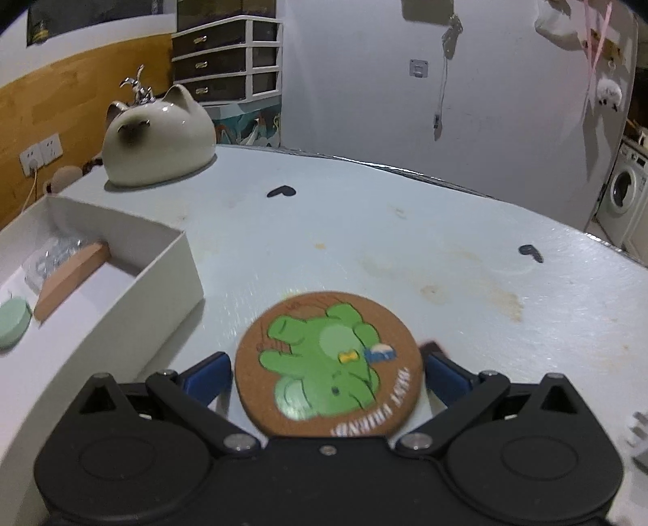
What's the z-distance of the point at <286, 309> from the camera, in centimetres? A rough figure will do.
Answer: Estimated at 17 centimetres.
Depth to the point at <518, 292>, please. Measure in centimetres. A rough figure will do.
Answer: Roughly 20 centimetres.
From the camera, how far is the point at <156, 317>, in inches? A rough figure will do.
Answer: That's 6 inches.
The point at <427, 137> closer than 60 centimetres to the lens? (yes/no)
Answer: No.
